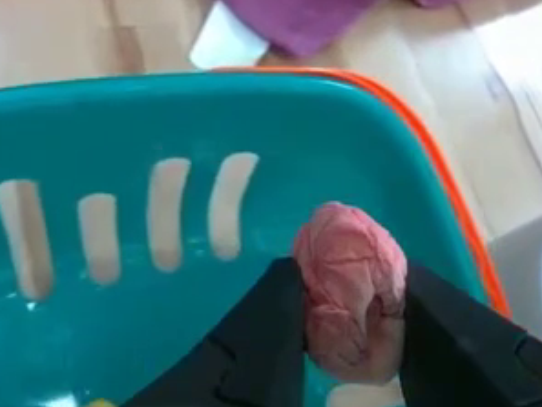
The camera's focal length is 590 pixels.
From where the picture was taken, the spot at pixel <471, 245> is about 202 mm away.
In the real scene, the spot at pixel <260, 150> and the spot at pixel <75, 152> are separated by 65 mm, point to point.
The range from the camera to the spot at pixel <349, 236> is 100 mm.
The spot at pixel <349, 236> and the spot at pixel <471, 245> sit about 117 mm from each other.
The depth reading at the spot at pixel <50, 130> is 178 mm.
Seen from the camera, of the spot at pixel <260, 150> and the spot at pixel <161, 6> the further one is the spot at pixel <161, 6>.
